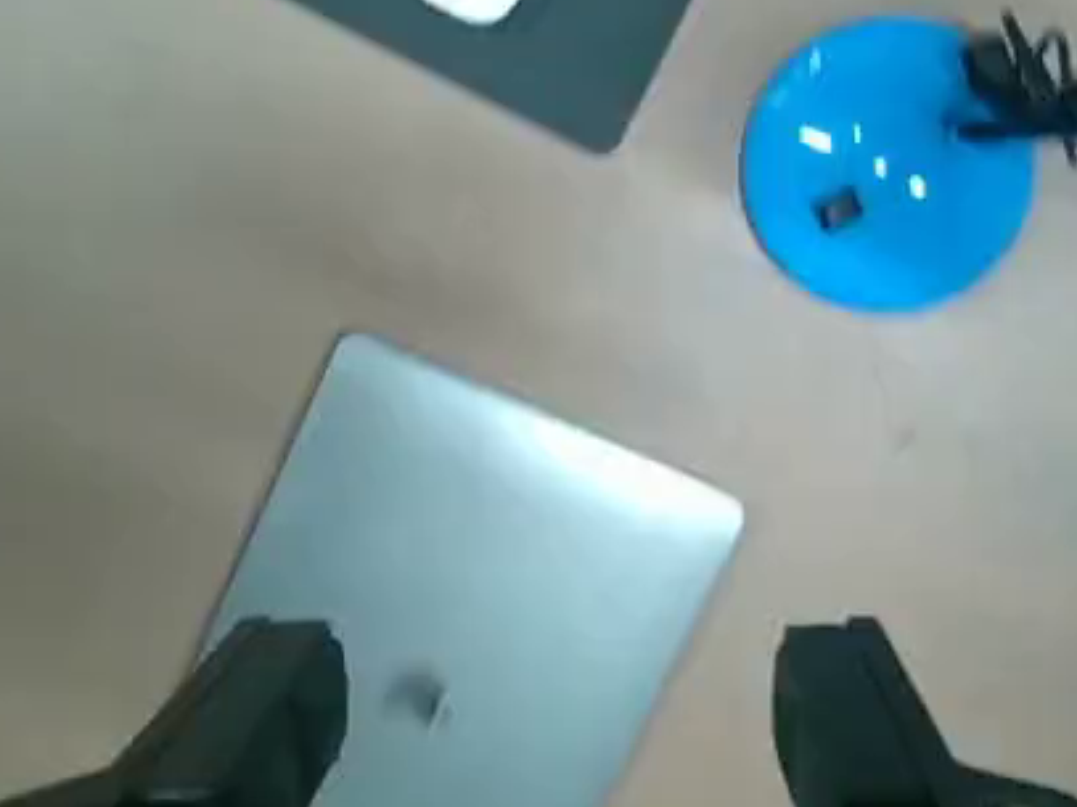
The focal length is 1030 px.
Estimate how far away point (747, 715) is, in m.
0.52
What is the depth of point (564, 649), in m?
0.51
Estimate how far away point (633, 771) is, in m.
0.52
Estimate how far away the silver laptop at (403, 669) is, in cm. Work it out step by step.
True size ≈ 21.5 cm
Edge pixels: (228, 589), (621, 768)
Size in the image = √((621 − 228)² + (768 − 589)²) = 432 px
Distance from the camera = focal length × true size ÷ size in the image = 1030 × 21.5 ÷ 432 = 51.3 cm
